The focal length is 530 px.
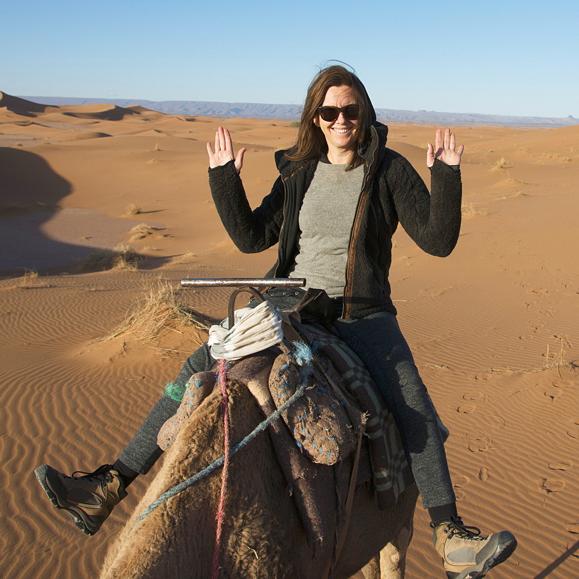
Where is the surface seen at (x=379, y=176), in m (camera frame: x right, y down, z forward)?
(0.47, -0.59, 2.74)

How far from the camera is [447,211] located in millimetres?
2545

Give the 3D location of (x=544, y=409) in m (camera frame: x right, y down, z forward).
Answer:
(3.15, 1.49, 6.55)

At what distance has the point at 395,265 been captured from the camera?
14.4 m

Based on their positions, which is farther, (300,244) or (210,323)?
(210,323)

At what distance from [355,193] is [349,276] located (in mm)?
443

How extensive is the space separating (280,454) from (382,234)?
133 cm

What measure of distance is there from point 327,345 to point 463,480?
3773 millimetres

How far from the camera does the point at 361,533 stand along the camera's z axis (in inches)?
92.7

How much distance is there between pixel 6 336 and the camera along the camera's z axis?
905 cm

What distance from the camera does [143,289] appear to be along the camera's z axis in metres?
12.2

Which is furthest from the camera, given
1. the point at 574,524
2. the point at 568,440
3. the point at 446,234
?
the point at 568,440

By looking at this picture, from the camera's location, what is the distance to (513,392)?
7.01 meters

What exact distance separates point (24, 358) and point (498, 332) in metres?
7.82

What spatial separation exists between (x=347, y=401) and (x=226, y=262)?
1468cm

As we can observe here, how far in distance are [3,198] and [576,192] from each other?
26.8 m

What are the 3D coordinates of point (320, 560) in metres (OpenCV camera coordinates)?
(0.12, 1.03, 2.02)

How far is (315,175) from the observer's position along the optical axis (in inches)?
114

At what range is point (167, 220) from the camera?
25281 millimetres

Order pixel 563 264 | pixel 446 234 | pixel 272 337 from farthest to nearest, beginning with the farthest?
pixel 563 264 > pixel 446 234 > pixel 272 337

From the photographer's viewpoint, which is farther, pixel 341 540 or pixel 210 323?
pixel 210 323

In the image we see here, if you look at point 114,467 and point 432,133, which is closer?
point 114,467

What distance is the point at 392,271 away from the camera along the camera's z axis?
1410 centimetres
